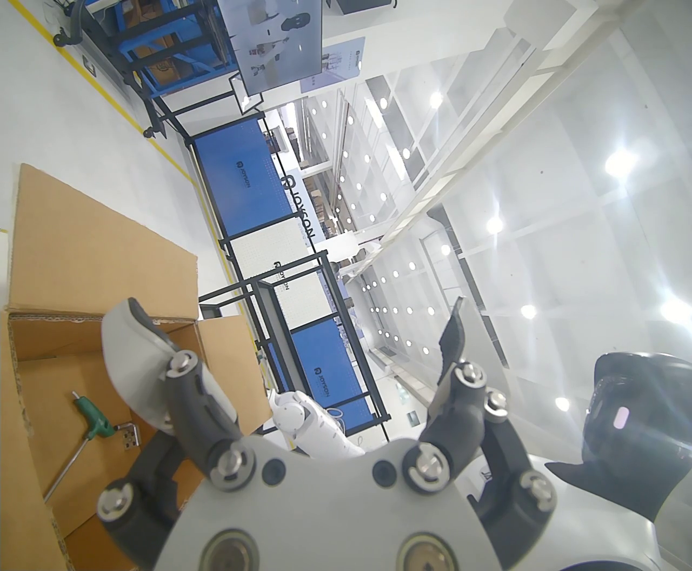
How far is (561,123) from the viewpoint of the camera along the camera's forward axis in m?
3.71

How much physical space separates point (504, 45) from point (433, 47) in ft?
4.28

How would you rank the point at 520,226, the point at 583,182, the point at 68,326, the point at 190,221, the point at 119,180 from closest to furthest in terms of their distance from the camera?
the point at 68,326 < the point at 119,180 < the point at 190,221 < the point at 583,182 < the point at 520,226

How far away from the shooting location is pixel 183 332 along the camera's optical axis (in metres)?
0.45

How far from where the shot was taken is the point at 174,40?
82.74 inches

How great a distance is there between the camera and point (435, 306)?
6.17 meters

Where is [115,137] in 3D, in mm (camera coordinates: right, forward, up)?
(-1561, 1767, 1113)

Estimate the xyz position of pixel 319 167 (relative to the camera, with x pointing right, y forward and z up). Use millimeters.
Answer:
(-243, 5720, 2733)

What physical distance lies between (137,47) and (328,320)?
10.875 feet

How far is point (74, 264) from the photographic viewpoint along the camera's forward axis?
0.726 feet

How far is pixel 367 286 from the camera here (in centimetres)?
646.0

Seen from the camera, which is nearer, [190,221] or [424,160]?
[190,221]

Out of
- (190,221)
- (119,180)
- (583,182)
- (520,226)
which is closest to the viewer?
(119,180)

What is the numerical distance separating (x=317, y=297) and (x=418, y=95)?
450.7 cm

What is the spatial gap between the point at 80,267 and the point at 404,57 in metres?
4.58

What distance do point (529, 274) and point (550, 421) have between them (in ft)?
9.76

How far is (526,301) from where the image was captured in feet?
16.71

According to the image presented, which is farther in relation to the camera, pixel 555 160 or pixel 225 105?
pixel 555 160

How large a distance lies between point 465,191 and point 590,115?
8.452 feet

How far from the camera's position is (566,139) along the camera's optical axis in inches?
146.36

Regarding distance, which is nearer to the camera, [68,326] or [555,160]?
[68,326]

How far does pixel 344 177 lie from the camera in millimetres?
6152

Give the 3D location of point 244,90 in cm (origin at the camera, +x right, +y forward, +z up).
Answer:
(-88.4, 255.0, 204.3)
